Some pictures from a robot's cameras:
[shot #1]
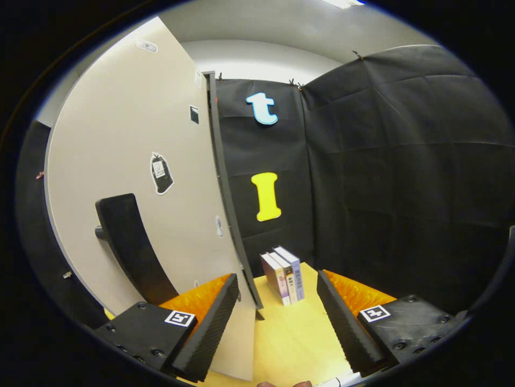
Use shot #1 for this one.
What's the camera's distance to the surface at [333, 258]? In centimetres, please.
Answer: around 103.8 centimeters
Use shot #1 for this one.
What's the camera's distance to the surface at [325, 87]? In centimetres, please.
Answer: around 85.5 centimeters
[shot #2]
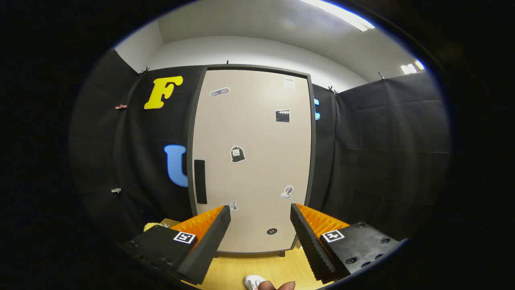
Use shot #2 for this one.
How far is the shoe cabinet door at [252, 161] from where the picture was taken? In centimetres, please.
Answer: around 35.8 centimeters
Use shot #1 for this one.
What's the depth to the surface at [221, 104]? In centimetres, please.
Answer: around 91.0 centimeters
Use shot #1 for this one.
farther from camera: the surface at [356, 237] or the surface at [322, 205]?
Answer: the surface at [322, 205]
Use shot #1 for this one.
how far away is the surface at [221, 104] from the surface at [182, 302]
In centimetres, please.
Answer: around 108.7 centimeters
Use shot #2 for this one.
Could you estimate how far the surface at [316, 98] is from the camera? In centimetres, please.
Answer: around 102.3 centimeters
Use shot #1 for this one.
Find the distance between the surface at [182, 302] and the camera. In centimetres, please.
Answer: around 8.3 centimeters
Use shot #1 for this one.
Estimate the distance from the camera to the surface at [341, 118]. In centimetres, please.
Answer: around 82.8 centimeters
